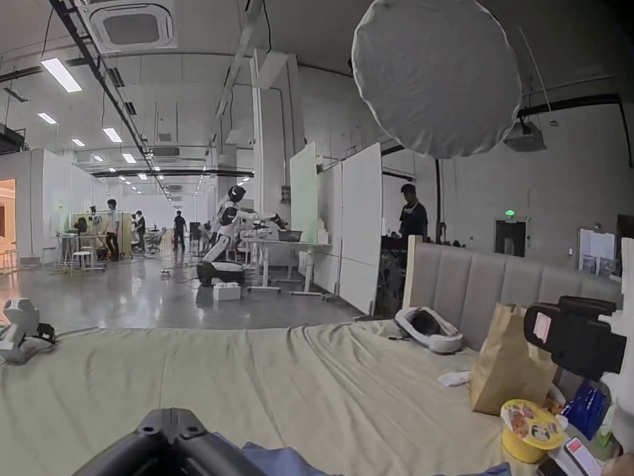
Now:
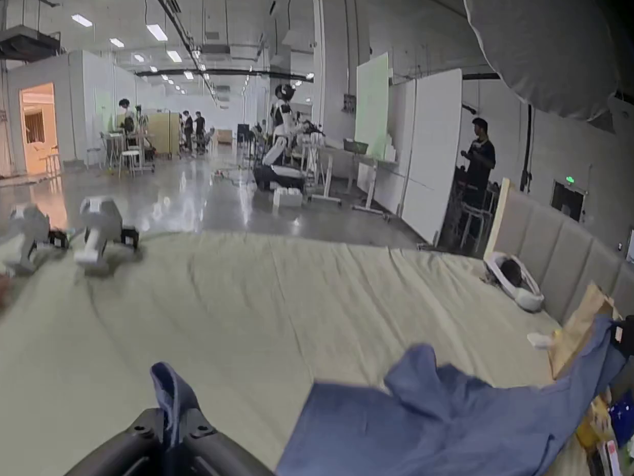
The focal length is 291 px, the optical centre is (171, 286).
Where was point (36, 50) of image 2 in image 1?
[2, 144]
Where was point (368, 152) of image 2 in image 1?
[302, 238]
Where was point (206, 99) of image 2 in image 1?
[160, 199]
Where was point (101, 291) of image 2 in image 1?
[12, 374]
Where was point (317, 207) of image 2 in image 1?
[256, 298]
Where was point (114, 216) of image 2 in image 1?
[30, 313]
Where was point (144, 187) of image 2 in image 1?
[96, 286]
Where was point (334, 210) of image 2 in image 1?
[274, 298]
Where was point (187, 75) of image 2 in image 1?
[141, 176]
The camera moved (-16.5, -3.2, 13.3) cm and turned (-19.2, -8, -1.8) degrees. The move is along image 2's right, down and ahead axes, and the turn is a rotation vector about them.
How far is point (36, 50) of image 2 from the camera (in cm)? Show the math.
Same point in image 1: (2, 144)
Lens distortion: too large to triangulate
Depth by eye ~ 458.4 cm
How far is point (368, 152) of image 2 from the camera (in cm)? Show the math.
Same point in image 1: (302, 238)
Lens distortion: too large to triangulate
Depth by eye ~ 294.2 cm
